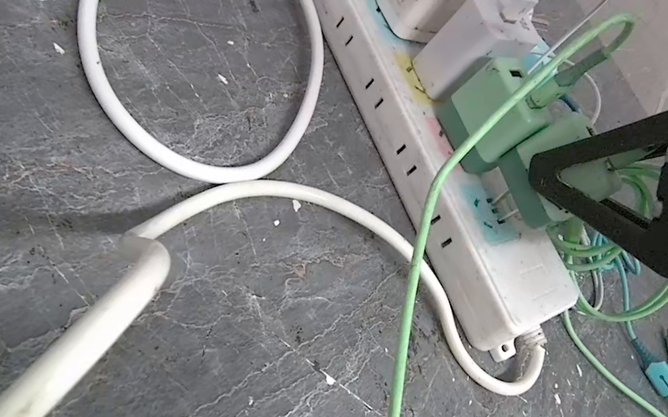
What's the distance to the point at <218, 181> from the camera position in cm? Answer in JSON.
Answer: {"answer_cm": 22.6}
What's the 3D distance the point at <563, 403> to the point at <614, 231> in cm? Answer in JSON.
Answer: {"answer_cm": 11.7}
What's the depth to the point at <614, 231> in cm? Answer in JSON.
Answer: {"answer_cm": 22.7}
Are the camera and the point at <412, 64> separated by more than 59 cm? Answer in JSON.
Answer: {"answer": false}
